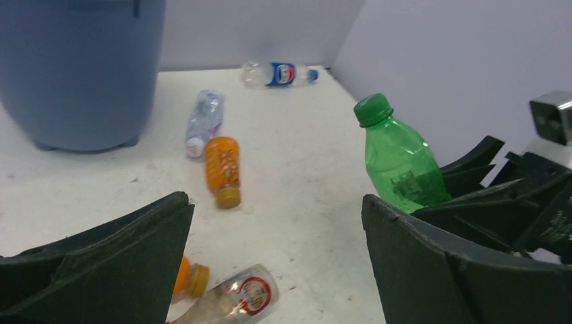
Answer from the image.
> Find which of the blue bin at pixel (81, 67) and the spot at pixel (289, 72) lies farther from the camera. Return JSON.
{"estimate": "spot at pixel (289, 72)"}
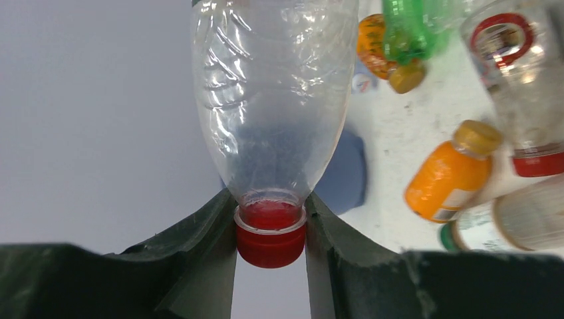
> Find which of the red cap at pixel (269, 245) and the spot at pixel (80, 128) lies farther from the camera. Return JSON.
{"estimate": "spot at pixel (80, 128)"}
